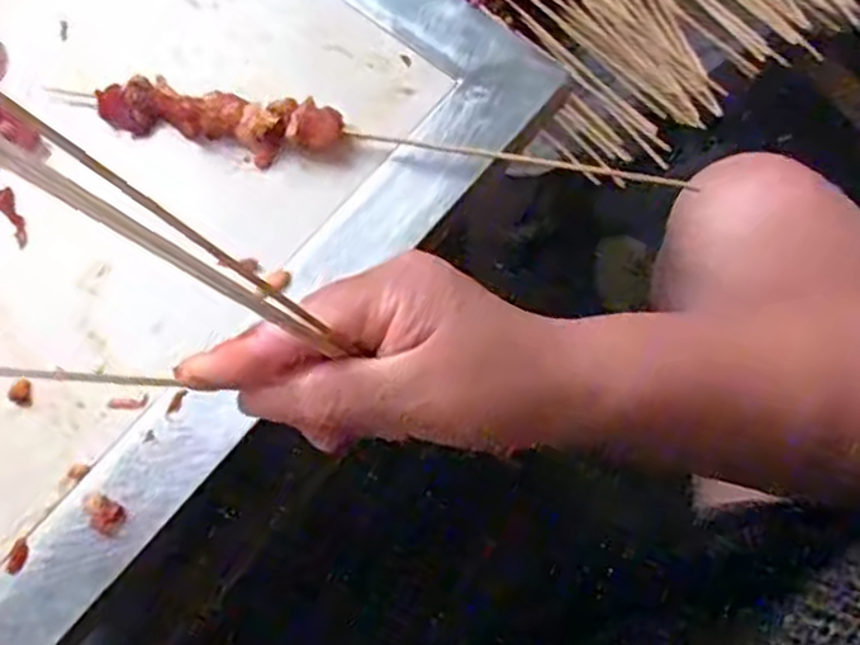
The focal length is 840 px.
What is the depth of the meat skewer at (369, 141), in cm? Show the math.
Edge pixels: (52, 95), (682, 190)
Real size ≈ 28.0 cm
Size in the image = √((682 - 52)² + (190 - 95)²) = 637 px
Distance from the camera = focal length · real size / size in the image = 840 · 28.0 / 637 = 36.9 cm
